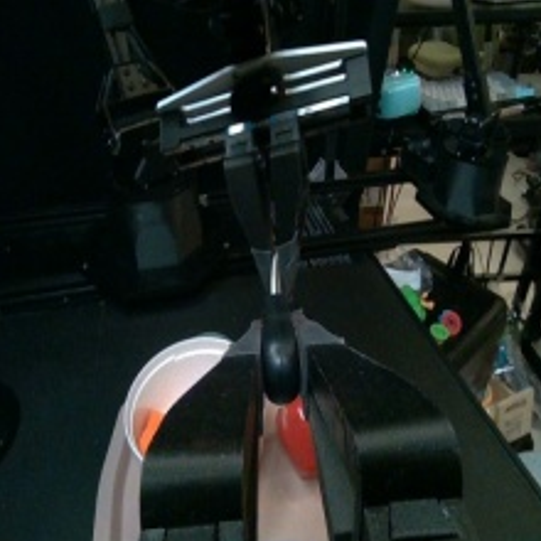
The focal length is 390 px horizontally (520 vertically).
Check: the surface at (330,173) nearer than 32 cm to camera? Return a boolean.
false
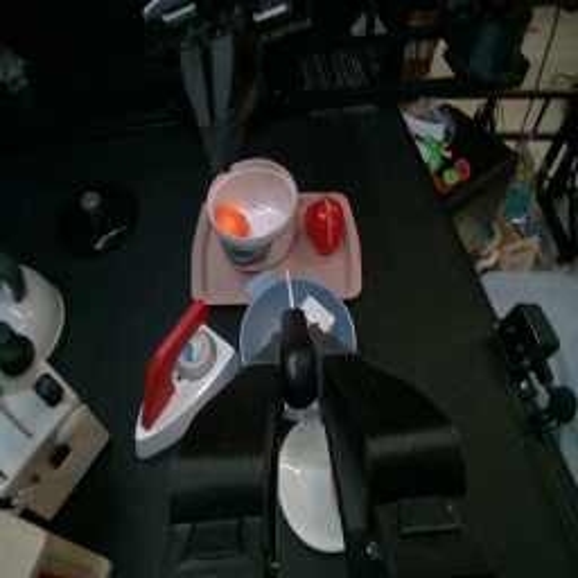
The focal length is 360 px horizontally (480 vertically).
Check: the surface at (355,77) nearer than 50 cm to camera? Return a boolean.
false
